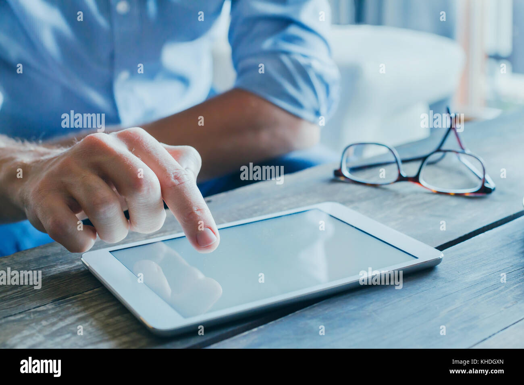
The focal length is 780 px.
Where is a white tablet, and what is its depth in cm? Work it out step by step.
Position in the image: (257, 265)
Edges: (105, 286), (435, 249)
Apparent span = sqrt((435 - 105)**2 + (286 - 249)**2) = 332 px
Actual span ~ 19.8 cm
Distance = focal length * actual span / apparent span = 780 * 19.8 / 332 = 46.5 cm
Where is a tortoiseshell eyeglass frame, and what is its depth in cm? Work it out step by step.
Position in the image: (416, 179)
Edges: (341, 164), (484, 169)
Apparent span = sqrt((484 - 341)**2 + (169 - 164)**2) = 143 px
Actual span ~ 11.3 cm
Distance = focal length * actual span / apparent span = 780 * 11.3 / 143 = 61.6 cm
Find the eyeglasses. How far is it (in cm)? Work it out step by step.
Position in the image: (429, 170)
Edges: (340, 163), (492, 181)
Apparent span = sqrt((492 - 340)**2 + (181 - 163)**2) = 153 px
Actual span ~ 12.8 cm
Distance = focal length * actual span / apparent span = 780 * 12.8 / 153 = 65.3 cm
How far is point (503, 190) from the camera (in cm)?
59.5
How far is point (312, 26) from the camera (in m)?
0.809
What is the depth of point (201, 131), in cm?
75.0
